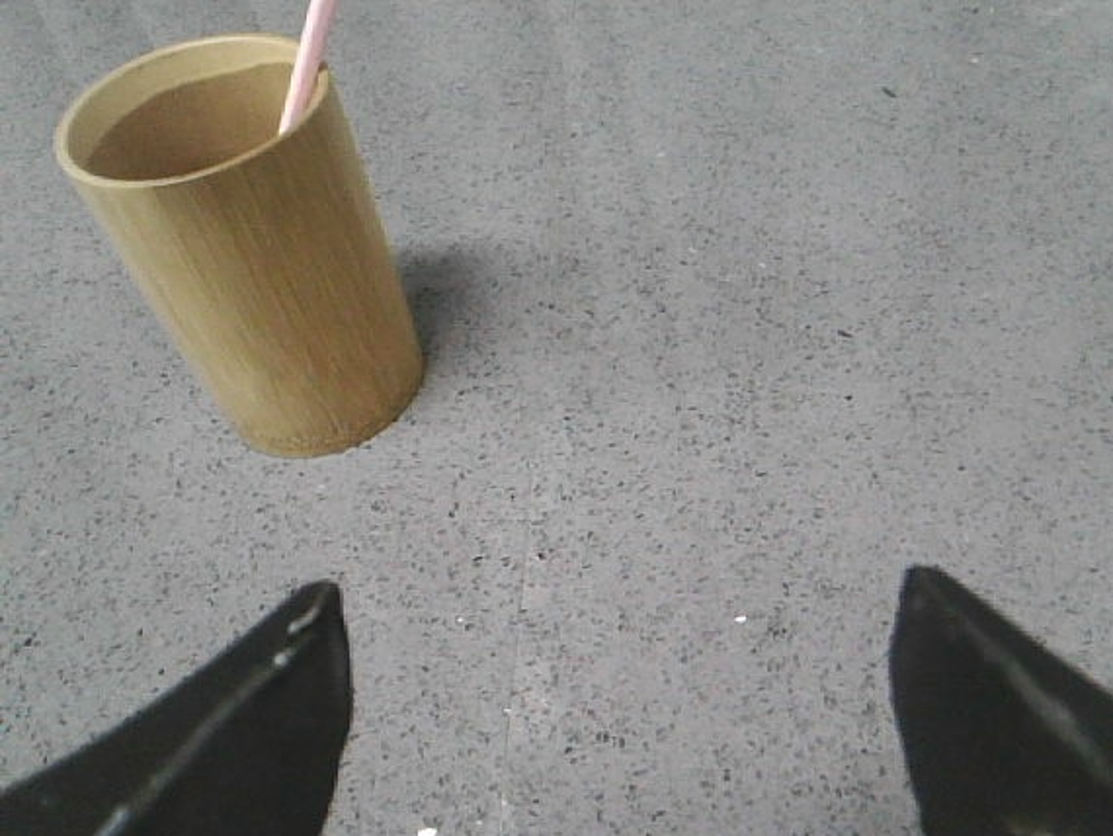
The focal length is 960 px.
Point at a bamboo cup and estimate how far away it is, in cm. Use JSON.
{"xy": [245, 229], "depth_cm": 27.9}
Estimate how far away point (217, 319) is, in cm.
30.1
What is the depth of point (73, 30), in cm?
59.7
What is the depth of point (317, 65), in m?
0.292
